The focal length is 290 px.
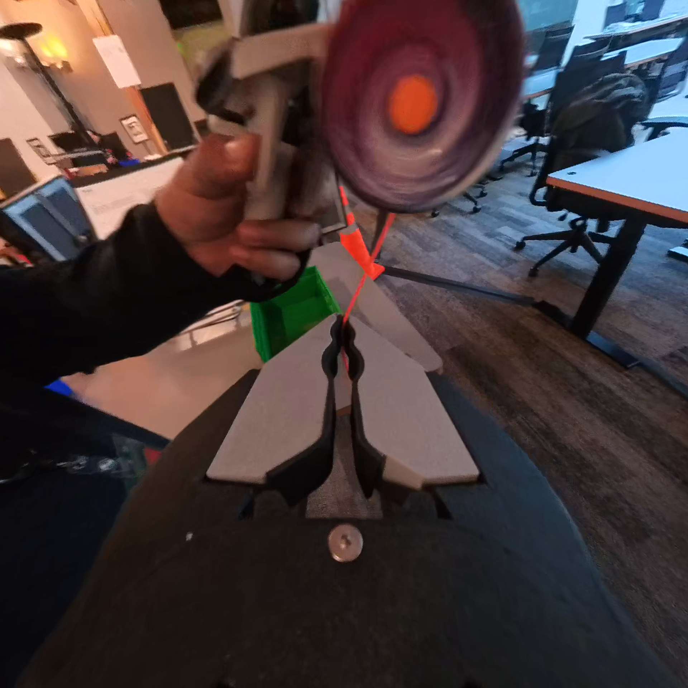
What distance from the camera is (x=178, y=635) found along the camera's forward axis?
1.57 inches

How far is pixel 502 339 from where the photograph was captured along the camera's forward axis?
5.385 ft

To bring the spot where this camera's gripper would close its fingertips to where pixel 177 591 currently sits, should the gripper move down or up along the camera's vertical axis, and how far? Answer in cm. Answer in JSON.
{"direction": "down", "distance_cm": 5.2}

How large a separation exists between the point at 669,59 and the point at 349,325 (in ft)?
16.142

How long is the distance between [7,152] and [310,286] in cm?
332.8

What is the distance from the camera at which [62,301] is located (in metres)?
0.252

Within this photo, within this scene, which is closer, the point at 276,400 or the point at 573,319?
the point at 276,400

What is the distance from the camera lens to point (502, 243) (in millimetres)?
2332

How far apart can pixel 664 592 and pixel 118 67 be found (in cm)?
629.8

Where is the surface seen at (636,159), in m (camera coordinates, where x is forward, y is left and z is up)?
(1.288, -1.305, 0.824)

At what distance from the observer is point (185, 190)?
0.181 m

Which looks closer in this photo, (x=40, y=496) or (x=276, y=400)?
(x=276, y=400)

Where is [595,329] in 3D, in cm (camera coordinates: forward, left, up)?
(156.8, -136.8, 7.7)

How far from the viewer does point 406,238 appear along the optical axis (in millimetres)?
2707

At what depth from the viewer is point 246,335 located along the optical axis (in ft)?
2.803

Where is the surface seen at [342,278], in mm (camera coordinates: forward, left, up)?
(982, 7, 223)

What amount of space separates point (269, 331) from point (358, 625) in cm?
83.3

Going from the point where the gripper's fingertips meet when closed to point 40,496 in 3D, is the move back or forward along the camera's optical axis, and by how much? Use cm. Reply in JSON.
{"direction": "forward", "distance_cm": 2.9}

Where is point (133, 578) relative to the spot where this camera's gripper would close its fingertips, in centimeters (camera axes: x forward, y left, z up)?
(-10.4, 3.5, -5.3)

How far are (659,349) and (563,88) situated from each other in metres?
1.436

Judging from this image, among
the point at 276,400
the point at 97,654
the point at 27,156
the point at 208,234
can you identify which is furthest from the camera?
the point at 27,156

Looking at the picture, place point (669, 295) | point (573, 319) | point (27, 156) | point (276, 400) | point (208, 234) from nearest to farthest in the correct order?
point (276, 400), point (208, 234), point (573, 319), point (669, 295), point (27, 156)

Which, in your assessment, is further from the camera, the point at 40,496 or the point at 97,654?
the point at 40,496

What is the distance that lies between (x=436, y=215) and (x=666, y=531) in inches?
108.35

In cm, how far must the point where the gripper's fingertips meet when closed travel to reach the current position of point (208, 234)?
11.9

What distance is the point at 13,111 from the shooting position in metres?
4.754

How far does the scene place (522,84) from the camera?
0.075m
